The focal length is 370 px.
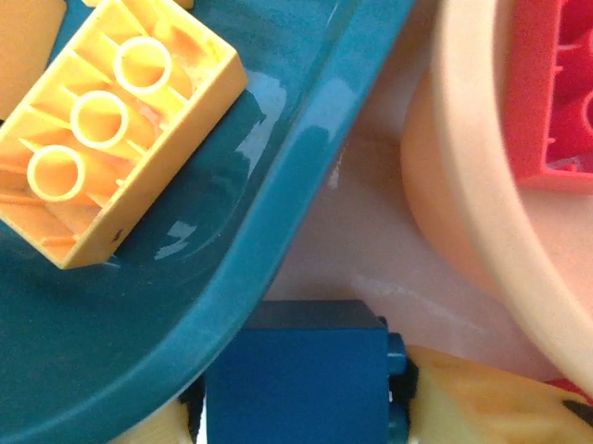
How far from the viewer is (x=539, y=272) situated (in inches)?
1.58

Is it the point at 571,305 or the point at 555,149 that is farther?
the point at 555,149

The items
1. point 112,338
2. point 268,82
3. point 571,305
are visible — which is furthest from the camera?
point 268,82

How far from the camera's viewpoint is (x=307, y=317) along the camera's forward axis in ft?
0.28

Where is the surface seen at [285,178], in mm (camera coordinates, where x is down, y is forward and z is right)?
(-5, 41, -1)

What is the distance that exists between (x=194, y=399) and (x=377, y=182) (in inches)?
2.91

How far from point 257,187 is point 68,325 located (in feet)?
0.18

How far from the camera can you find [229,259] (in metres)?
0.04

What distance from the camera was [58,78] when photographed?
8.3 cm

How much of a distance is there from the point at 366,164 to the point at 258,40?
4.7cm

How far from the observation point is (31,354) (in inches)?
2.71

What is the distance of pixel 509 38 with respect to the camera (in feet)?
0.31

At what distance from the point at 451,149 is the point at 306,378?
55 millimetres

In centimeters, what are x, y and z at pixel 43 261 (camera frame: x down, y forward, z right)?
(1.0, 10.1, -7.1)

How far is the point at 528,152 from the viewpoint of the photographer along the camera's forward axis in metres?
0.08

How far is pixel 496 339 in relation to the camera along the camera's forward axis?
0.344 feet

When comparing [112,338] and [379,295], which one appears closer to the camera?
[112,338]

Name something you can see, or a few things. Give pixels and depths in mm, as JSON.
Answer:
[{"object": "blue brick", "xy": [296, 371], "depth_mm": 75}]
